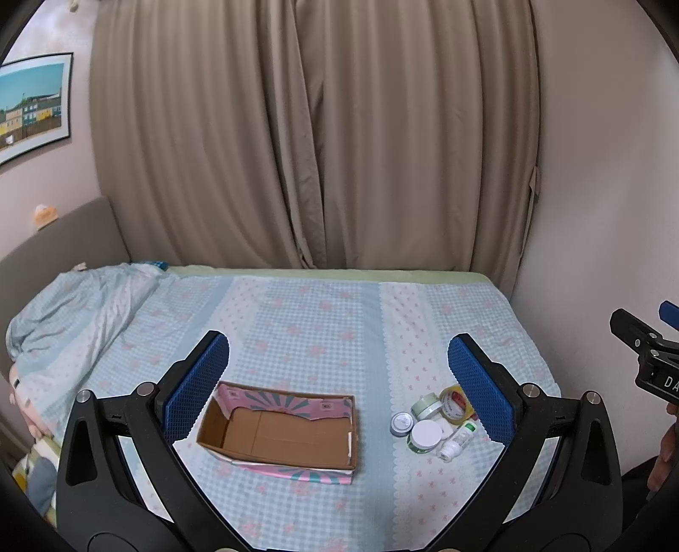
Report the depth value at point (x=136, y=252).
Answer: about 44.9 inches
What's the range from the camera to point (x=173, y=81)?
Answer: about 29.2 inches
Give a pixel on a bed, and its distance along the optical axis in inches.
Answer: (x=322, y=314), 33.7 inches
